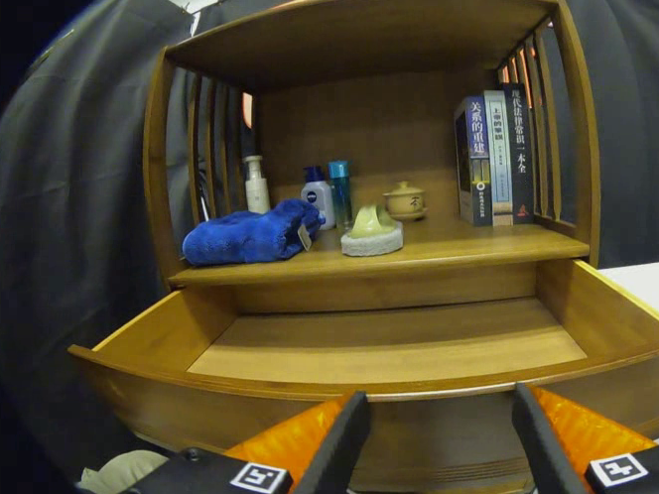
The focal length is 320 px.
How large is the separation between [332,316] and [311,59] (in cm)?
51.7

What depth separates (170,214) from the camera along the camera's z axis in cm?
44.0

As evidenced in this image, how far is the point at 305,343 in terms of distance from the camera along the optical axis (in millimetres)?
422

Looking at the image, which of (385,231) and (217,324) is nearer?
(385,231)

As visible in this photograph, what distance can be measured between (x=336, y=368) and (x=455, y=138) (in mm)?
554

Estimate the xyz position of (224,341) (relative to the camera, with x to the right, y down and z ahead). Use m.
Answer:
(-0.169, 0.155, 0.459)

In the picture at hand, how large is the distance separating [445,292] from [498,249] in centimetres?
15.0

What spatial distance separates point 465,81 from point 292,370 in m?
0.693

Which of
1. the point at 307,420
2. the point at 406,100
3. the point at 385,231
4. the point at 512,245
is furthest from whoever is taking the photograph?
the point at 406,100

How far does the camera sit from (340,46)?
45.6cm

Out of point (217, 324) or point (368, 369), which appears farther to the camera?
point (217, 324)

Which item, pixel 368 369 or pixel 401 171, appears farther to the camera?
pixel 401 171

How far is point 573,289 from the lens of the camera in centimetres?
28.2

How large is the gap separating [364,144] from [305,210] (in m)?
0.257

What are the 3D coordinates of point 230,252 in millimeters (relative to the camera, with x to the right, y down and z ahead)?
(-135, 6, 424)

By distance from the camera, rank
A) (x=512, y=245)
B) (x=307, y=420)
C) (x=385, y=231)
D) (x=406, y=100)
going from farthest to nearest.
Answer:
(x=406, y=100), (x=385, y=231), (x=512, y=245), (x=307, y=420)

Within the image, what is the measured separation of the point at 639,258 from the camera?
0.733 metres

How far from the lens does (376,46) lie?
18.16 inches

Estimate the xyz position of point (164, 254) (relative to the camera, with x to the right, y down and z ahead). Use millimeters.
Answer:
(-243, 7, 423)

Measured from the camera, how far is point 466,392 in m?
0.122

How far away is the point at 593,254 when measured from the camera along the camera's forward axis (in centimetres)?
26.8

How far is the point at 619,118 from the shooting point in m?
0.660

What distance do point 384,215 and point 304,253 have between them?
0.124m
